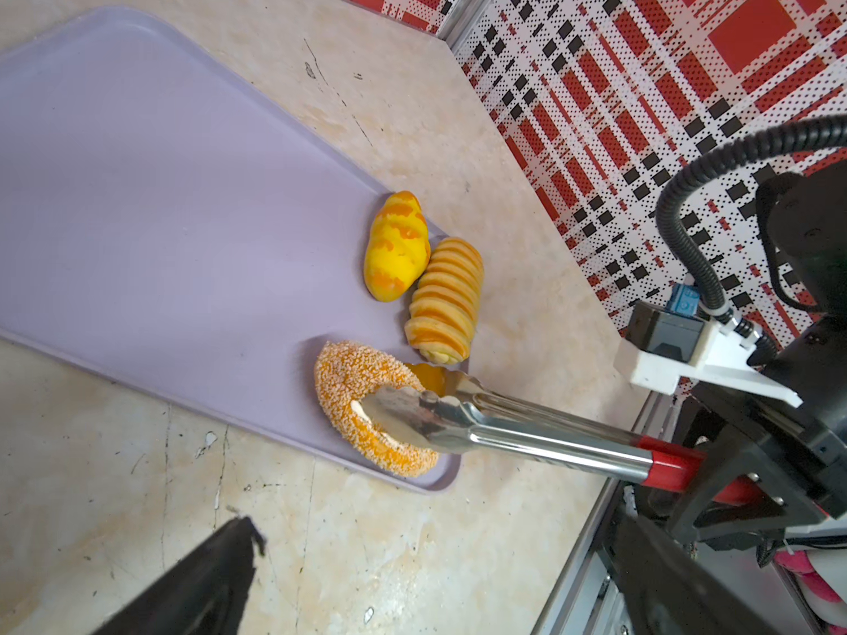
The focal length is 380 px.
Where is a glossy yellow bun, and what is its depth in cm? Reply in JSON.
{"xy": [394, 246], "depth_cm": 34.3}
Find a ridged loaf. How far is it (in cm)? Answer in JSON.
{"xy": [446, 299], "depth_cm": 35.3}
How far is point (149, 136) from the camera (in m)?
0.278
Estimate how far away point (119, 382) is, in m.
0.210
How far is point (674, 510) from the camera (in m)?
0.244
